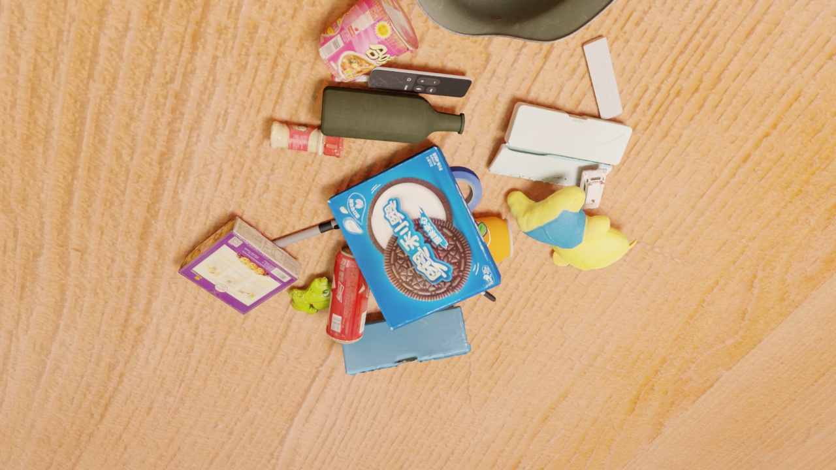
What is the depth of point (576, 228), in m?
0.963
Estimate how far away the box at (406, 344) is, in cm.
113.5
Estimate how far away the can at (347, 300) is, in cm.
104.6
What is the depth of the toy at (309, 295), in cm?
108.6
